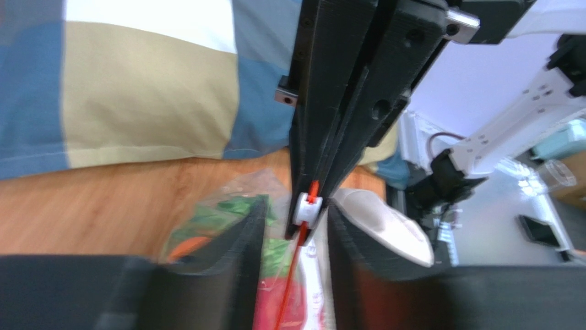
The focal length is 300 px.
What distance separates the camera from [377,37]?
0.12m

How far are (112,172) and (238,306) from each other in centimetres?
39.5

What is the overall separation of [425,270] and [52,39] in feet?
1.39

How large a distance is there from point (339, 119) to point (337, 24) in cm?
4.2

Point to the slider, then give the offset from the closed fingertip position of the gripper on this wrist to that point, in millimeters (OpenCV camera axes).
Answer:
(306,206), offset (5, 1, 2)

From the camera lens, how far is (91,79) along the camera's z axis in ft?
1.07

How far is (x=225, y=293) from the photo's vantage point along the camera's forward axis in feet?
0.22

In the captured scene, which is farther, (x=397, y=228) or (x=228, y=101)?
(x=228, y=101)

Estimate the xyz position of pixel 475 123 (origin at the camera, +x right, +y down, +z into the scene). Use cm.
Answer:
(50.8, -12.8, 84.0)

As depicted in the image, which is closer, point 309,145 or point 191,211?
point 309,145

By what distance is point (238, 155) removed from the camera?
481 mm

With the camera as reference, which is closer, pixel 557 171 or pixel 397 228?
pixel 397 228

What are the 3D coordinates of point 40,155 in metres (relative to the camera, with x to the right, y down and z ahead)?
(-0.284, -0.014, 0.325)

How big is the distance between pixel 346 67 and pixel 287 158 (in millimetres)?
419

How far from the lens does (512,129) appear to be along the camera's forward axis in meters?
0.42

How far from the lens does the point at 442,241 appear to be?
1.953ft

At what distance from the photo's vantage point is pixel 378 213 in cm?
35.3

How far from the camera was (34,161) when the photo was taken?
1.053 feet
